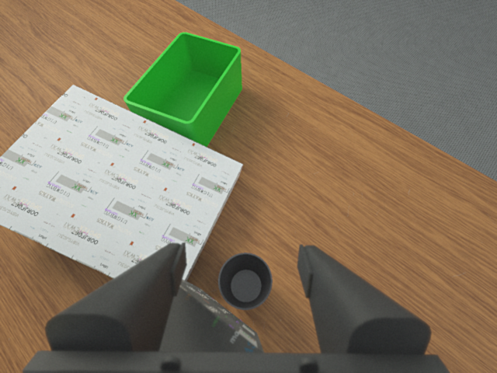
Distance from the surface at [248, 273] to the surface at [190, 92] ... 10.7 inches
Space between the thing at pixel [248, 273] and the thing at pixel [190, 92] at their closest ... 5.9 inches
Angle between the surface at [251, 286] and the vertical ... 90 deg
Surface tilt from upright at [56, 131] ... 79 deg
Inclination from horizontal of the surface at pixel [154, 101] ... 90 deg
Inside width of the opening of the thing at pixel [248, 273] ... 1.7 inches
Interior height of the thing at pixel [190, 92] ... 2.3 inches
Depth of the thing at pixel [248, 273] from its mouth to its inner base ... 1.8 inches
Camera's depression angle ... 64 deg
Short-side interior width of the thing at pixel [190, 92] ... 3.4 inches
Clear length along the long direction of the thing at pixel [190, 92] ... 5.2 inches
